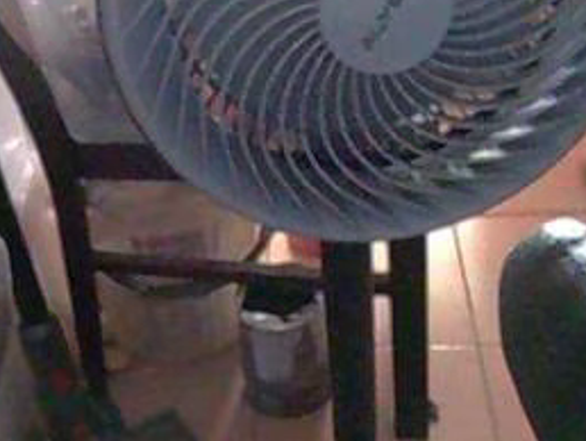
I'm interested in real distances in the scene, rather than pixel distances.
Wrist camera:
[INFO] distance the spot at (x=132, y=389) to the spot at (x=173, y=321): 95 millimeters
[INFO] distance camera to the spot at (x=357, y=39): 428 millimeters
[INFO] depth at the spot at (x=132, y=389): 1055 millimeters
[INFO] distance from camera to the spot at (x=498, y=48): 443 millimeters
[INFO] the spot at (x=182, y=310) observed depth: 1034 millimeters
[INFO] front-most of the spot at (x=173, y=321), the spot at (x=366, y=46): the spot at (x=366, y=46)
[INFO] depth of the spot at (x=157, y=417): 980 millimeters
